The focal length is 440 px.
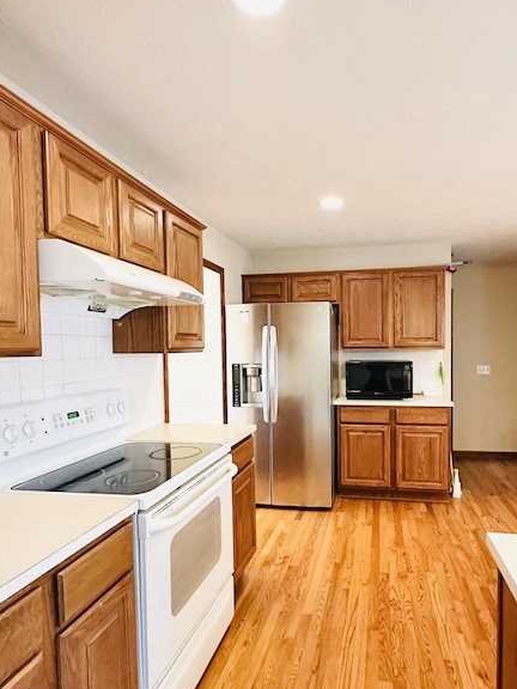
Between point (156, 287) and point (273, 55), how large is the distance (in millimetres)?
927

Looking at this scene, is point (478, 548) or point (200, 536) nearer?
point (200, 536)

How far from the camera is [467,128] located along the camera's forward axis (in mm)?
1954

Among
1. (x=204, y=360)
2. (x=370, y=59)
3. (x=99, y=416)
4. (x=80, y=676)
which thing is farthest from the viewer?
(x=204, y=360)

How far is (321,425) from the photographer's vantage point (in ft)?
11.9

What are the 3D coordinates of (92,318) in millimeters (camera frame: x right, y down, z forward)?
(-797, -120, 2269)

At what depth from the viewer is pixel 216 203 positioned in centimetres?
310

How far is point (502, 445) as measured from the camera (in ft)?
15.9

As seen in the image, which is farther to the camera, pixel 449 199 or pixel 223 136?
pixel 449 199

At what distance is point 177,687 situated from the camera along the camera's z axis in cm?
159

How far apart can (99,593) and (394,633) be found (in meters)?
1.51

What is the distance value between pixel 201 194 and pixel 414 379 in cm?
265

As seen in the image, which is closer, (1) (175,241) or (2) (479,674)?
(2) (479,674)

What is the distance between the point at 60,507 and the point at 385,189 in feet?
8.00

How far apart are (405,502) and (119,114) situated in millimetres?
3503

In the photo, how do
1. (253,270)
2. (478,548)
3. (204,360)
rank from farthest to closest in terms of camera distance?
(253,270), (204,360), (478,548)

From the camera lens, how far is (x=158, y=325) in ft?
7.79

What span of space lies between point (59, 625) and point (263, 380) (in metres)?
2.70

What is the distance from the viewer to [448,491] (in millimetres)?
3680

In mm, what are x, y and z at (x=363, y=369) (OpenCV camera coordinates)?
(1001, 236, 4057)

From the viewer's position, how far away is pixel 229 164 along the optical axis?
96.8 inches

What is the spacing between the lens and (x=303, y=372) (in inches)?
145

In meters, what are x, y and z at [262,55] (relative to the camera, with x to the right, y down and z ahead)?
(0.02, -0.96, 1.52)
